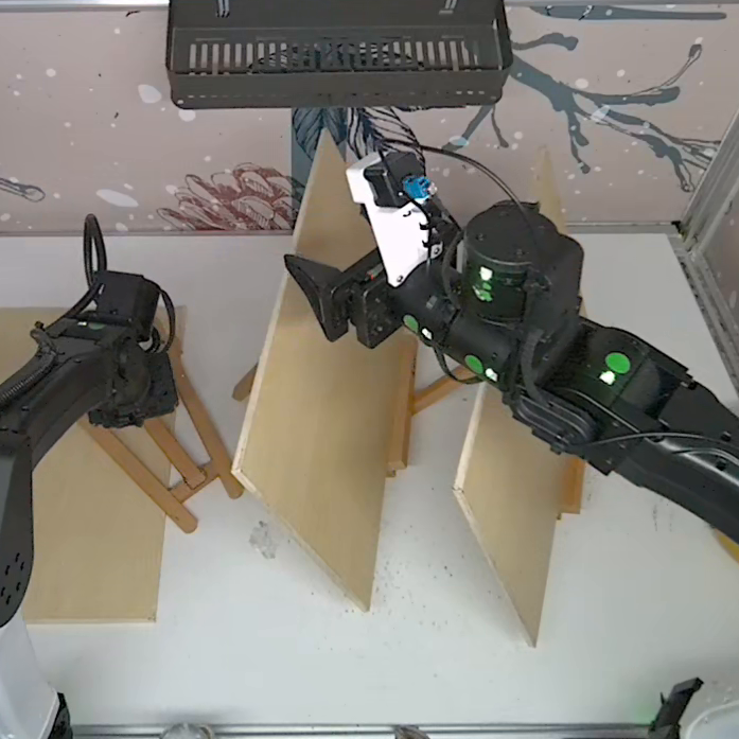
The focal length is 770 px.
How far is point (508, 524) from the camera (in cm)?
69.1
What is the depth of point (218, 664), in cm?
82.9
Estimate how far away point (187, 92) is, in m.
0.928
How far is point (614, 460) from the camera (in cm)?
47.5
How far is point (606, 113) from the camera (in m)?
1.116
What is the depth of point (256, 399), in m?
0.664
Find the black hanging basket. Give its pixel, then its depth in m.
(218, 56), 0.949 m
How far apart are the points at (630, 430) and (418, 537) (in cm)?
49.6
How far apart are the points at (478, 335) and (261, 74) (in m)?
0.651
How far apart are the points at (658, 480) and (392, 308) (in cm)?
21.0
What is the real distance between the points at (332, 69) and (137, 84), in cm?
27.2
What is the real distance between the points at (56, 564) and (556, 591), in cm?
55.8
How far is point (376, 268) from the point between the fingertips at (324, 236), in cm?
10.1
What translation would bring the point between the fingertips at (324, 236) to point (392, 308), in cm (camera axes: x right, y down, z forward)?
4.7, 5.9, -7.6
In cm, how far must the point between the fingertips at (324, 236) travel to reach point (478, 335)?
17.8
